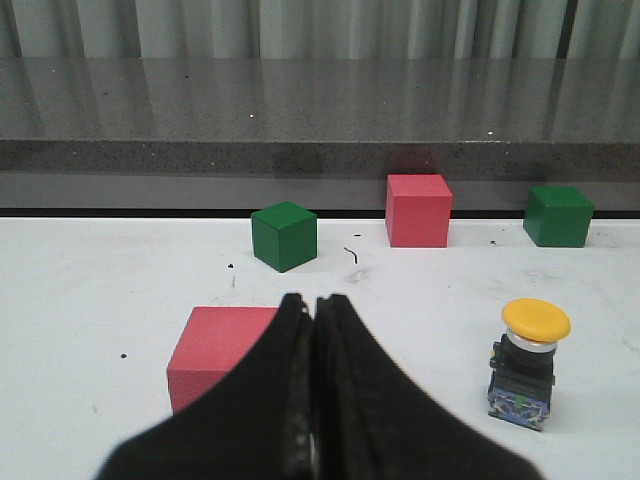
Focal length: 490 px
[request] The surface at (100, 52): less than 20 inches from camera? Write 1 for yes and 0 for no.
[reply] 0
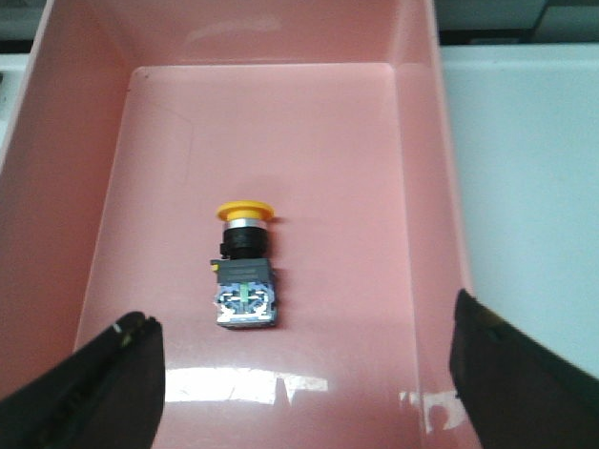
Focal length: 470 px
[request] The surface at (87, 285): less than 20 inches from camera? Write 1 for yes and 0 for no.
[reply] 1
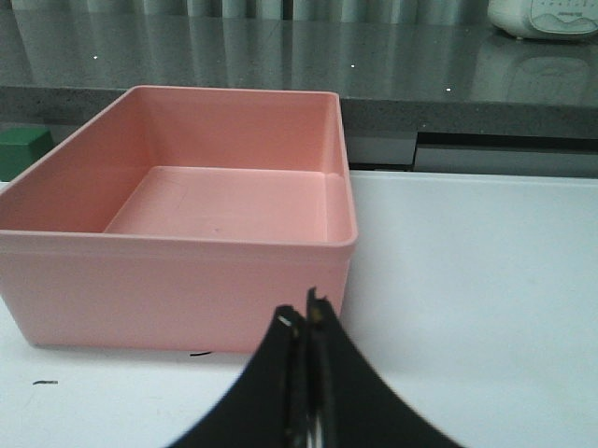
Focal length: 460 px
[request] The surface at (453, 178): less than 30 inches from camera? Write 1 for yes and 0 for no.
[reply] 1
